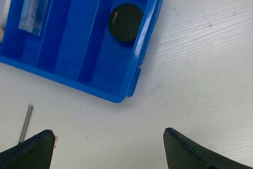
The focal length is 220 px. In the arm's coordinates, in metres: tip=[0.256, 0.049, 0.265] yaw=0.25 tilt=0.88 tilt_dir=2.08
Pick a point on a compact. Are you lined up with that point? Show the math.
Compact: at (125, 22)
Where the gripper would land, going straight down: (153, 110)
Gap right in the picture ≈ -0.039 m
Gap up in the picture ≈ 0.148 m
Picture right, in the arm's axes = (cos(yaw), sin(yaw)) = (cos(0.25), sin(0.25)) = (0.969, 0.247)
Picture up, in the arm's axes = (-sin(yaw), cos(yaw)) = (-0.247, 0.969)
Move = gap right × picture right + gap up × picture up = -0.039 × (0.969, 0.247) + 0.148 × (-0.247, 0.969) = (-0.074, 0.134) m
Target = tip + move = (0.256, 0.049) + (-0.074, 0.134) = (0.182, 0.183) m
Distance to move = √((-0.074)² + 0.134²) = 0.153 m
Lined up (within 0.02 m)? 0.153 ≥ 0.02, so no
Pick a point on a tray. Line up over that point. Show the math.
Tray: at (120, 94)
Where the gripper would land, going straight down: (153, 110)
Gap right in the picture ≈ -0.036 m
Gap up in the picture ≈ 0.028 m
Picture right, in the arm's axes = (cos(yaw), sin(yaw)) = (cos(0.25), sin(0.25)) = (0.969, 0.247)
Picture up, in the arm's axes = (-sin(yaw), cos(yaw)) = (-0.247, 0.969)
Move = gap right × picture right + gap up × picture up = -0.036 × (0.969, 0.247) + 0.028 × (-0.247, 0.969) = (-0.042, 0.018) m
Target = tip + move = (0.256, 0.049) + (-0.042, 0.018) = (0.214, 0.067) m
Distance to move = √((-0.042)² + 0.018²) = 0.046 m
Lined up before moving (within 0.02 m)? 0.046 ≥ 0.02, so no
